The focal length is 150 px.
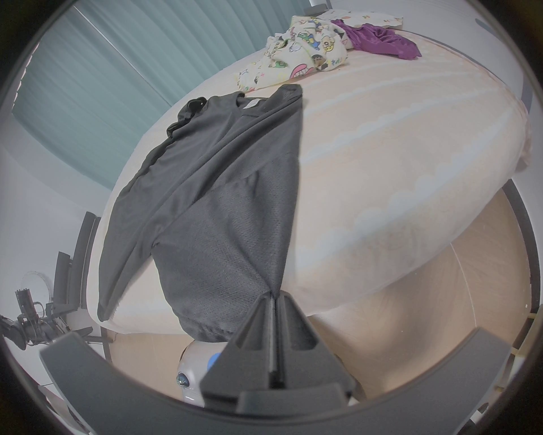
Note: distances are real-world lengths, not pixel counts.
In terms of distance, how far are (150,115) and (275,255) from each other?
6.352 feet

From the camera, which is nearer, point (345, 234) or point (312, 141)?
point (345, 234)

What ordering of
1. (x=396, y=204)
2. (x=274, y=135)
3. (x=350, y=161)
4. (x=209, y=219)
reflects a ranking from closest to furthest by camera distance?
(x=396, y=204) < (x=350, y=161) < (x=209, y=219) < (x=274, y=135)

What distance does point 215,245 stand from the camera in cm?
11.6

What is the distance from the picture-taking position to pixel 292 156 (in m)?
0.13

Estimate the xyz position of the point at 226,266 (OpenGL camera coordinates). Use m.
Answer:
(-0.034, -0.037, -0.108)

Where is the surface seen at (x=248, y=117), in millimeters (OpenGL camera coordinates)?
(-30, 137, -175)

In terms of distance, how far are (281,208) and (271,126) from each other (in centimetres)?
11.1

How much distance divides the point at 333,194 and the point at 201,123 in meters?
0.29

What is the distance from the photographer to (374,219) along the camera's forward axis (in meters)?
0.09

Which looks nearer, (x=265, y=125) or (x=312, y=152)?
(x=312, y=152)

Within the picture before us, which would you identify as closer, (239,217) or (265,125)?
(239,217)

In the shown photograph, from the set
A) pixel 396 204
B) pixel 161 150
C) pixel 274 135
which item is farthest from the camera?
pixel 161 150

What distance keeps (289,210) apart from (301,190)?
0.069 ft

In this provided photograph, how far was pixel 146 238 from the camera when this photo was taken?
6.32 inches

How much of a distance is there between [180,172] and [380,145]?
264 mm

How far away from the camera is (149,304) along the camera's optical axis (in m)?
0.14

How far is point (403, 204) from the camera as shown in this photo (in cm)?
8.2

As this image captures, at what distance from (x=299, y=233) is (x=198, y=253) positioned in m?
0.09

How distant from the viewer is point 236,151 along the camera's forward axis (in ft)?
0.50

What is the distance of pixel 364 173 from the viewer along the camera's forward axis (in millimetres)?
99

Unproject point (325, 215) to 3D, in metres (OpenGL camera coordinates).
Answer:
(0.038, 0.002, -0.100)

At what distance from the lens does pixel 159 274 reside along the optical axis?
0.442 ft
